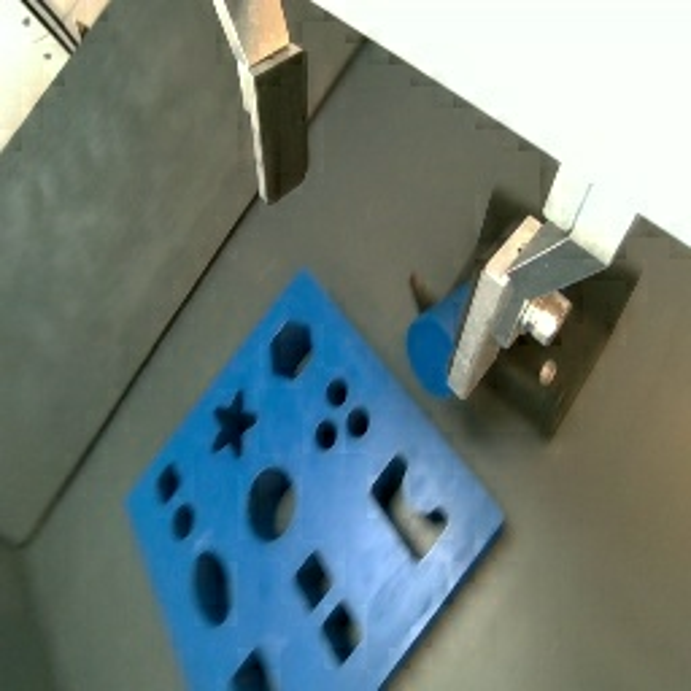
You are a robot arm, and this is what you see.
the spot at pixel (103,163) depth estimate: 17.6 inches
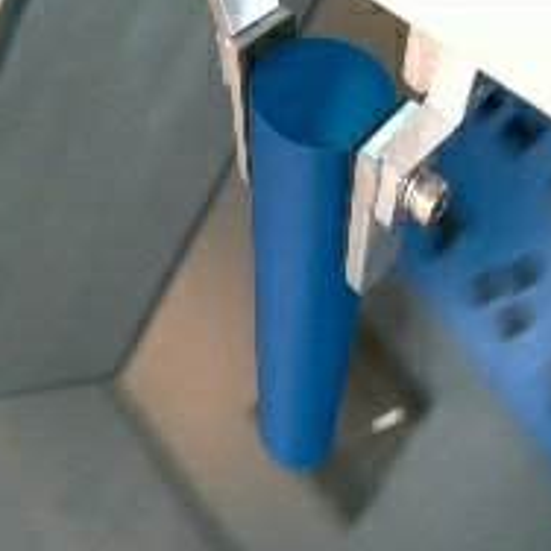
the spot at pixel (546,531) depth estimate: 13.8 inches
